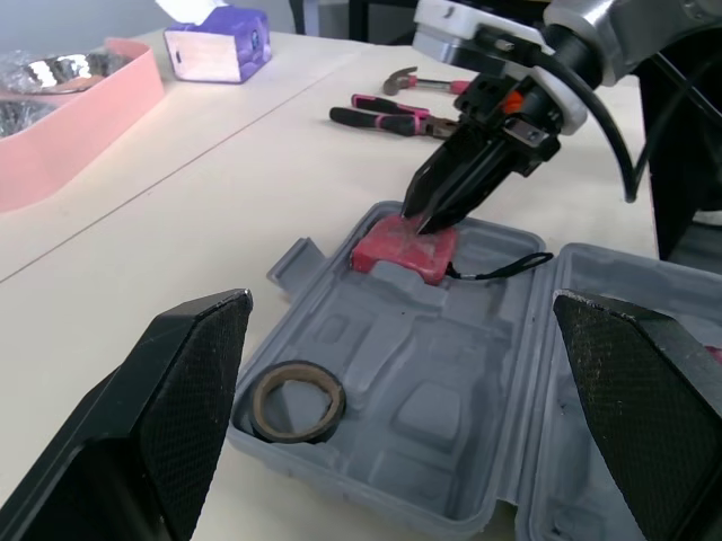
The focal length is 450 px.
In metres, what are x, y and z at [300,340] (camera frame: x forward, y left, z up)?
(0.237, 0.034, -0.038)

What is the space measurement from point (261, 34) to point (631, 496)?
0.675 metres

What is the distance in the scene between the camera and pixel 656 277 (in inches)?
10.74

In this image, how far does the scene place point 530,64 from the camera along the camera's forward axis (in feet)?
0.734

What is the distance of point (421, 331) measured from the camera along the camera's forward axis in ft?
0.806

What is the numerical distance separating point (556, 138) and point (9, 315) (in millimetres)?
341

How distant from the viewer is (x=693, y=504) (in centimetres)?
6.0

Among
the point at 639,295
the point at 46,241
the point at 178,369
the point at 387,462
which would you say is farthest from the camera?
the point at 46,241

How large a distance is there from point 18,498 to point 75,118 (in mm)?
441

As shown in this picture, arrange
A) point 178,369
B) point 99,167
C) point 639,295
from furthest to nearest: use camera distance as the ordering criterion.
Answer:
point 99,167 → point 639,295 → point 178,369

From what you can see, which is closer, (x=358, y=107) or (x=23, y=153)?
(x=23, y=153)

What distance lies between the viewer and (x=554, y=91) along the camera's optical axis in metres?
0.243

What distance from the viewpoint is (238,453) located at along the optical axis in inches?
7.65

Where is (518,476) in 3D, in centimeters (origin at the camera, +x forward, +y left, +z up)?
(17.6, -6.1, -8.3)

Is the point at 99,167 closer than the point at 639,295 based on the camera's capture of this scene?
No

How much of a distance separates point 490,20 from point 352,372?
185 millimetres

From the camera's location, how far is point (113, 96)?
1.471ft

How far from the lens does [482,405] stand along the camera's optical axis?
0.683ft

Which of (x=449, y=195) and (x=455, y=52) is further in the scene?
(x=449, y=195)

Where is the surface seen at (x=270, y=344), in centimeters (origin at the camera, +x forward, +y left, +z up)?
(23.1, 4.9, -3.9)

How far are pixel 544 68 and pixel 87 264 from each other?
1.014 feet

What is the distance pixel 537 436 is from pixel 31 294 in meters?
0.306

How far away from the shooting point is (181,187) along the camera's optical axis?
0.384 meters
